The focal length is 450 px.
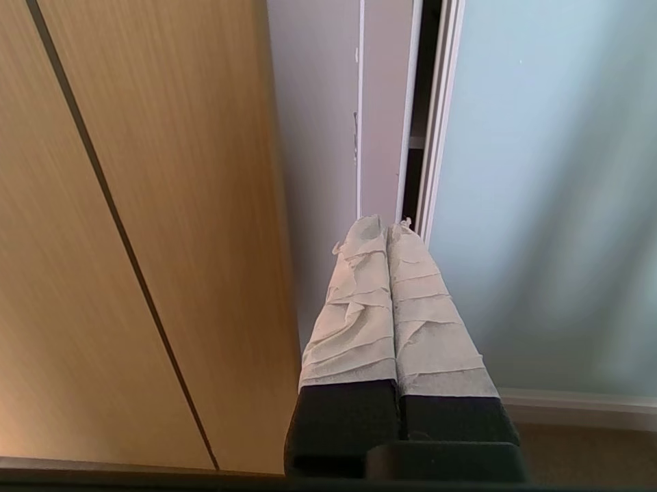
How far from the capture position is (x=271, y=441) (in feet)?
1.939

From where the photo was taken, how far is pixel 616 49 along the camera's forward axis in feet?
1.418

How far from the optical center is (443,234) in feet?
1.897

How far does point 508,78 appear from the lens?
0.456 m

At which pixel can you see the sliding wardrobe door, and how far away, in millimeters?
(605, 206), 539 millimeters

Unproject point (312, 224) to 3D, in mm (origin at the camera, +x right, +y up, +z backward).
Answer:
(-19, 26, -546)

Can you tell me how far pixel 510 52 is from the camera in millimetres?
441

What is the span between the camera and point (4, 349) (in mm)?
467

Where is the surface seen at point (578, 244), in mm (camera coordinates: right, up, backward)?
(331, 1, -576)

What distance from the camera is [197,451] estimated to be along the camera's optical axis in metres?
0.601

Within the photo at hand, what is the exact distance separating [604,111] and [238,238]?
40.8cm

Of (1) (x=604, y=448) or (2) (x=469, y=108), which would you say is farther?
(1) (x=604, y=448)

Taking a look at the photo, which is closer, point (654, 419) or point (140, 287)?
point (140, 287)

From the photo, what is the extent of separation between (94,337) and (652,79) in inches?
24.84

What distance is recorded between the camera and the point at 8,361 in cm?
48.1

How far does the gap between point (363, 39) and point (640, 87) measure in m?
0.294

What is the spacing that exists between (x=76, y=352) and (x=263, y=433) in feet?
0.829
